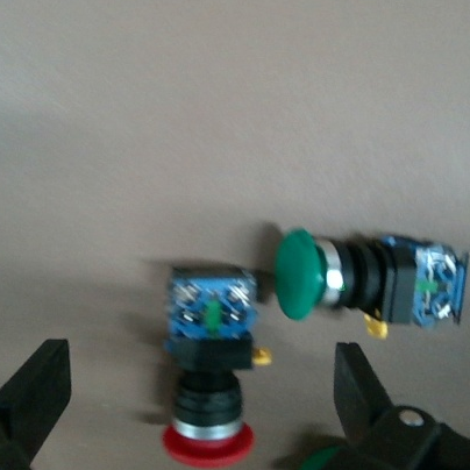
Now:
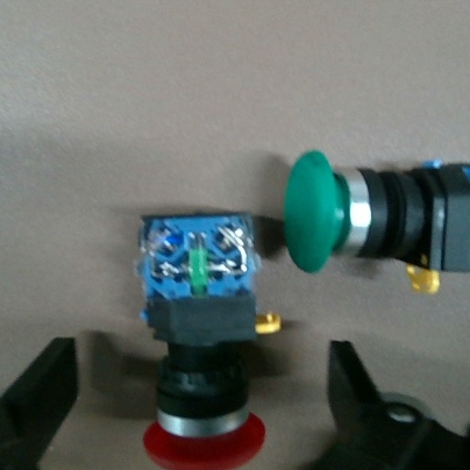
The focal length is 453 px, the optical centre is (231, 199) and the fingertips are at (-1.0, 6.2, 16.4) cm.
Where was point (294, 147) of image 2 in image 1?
[285, 219]
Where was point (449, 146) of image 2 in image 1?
[400, 226]
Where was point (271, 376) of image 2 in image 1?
[257, 392]
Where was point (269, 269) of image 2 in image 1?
[261, 312]
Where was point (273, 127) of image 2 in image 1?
[269, 202]
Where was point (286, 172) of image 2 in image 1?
[278, 238]
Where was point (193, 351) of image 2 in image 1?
[205, 376]
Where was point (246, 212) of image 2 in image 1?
[246, 267]
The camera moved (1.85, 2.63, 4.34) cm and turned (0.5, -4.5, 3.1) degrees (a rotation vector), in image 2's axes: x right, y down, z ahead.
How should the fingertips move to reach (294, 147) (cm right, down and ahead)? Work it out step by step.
Match in image 1: (285, 219)
Lens distortion: small
With the camera's turn undone = (285, 219) rotated by (-0.5, 4.5, -3.1) degrees = (323, 219)
Parallax in y = 219 - 147 = 72 px
Pixels from centre = 219 - 199 = 20 px
Depth = (focal length × move down - pixels from centre × move ahead) / parallax = (453 × 2.63 - 20 × 4.34) / 72 = (1191.39 - 86.8) / 72 = 1104.59 / 72 = 15.3 cm
Right of the camera = (x - centre x) × depth / focal length = (294 - 231) × 15.3 / 453 = 2.1 cm
Down from the camera = (y - centre y) × depth / focal length = (147 - 199) × 15.3 / 453 = -1.8 cm
From the fingertips = (right, down, depth) - fingertips = (2.1, -1.8, 15.3) - (-1.0, 6.2, 16.4) = (3.1, -8.0, -1.1) cm
Between the fingers? no
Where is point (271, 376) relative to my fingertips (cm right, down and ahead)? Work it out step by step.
Match in image 1: (257, 392)
Lens distortion: small
With the camera's turn undone = (257, 392) rotated by (-0.5, 4.5, -3.1) degrees = (304, 396)
Parallax in x = 304 - 271 = 33 px
Pixels from centre = 304 - 231 = 73 px
Depth = (focal length × move right - pixels from centre × move ahead) / parallax = (453 × 1.85 - 73 × 4.34) / 33 = (838.05 - 316.82) / 33 = 521.23 / 33 = 15.8 cm
Right of the camera = (x - centre x) × depth / focal length = (271 - 231) × 15.8 / 453 = 1.4 cm
Down from the camera = (y - centre y) × depth / focal length = (376 - 199) × 15.8 / 453 = 6.2 cm
From the fingertips = (right, down, depth) - fingertips = (1.4, 6.2, 15.8) - (-1.0, 6.2, 16.4) = (2.4, 0.0, -0.6) cm
Between the fingers? maybe
